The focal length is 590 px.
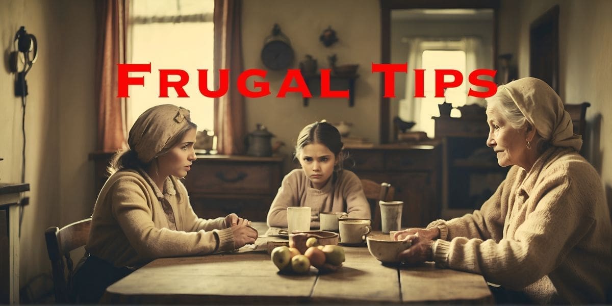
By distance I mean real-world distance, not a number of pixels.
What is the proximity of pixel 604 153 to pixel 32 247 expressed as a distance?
421cm

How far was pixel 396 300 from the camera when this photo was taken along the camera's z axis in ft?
4.95

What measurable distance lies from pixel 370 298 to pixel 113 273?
1142mm

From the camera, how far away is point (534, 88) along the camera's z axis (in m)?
2.04

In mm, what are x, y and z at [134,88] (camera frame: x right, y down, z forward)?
(-1607, -601, 5551)

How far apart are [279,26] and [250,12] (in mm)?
308

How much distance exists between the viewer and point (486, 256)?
1.81 meters

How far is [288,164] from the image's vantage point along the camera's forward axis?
549 cm

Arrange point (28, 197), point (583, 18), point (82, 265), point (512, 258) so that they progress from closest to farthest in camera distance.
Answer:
point (512, 258)
point (82, 265)
point (583, 18)
point (28, 197)

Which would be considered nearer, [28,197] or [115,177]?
[115,177]

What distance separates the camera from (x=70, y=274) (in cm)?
221

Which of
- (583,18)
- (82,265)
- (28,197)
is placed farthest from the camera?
(28,197)

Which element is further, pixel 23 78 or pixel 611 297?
pixel 23 78

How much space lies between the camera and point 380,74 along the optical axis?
18.1 feet

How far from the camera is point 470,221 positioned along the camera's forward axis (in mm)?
2447

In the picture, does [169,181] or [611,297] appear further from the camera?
[169,181]

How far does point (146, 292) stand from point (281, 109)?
4.04m

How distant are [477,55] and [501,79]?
314 millimetres

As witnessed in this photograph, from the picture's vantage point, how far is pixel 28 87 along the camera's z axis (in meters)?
4.73

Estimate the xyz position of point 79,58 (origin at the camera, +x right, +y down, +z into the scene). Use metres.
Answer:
(-2.13, -0.89, 5.55)

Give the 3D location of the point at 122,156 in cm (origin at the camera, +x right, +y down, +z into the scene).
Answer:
(-74, 1, 239)

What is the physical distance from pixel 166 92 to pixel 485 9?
3.09 m

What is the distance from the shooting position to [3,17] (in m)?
4.26
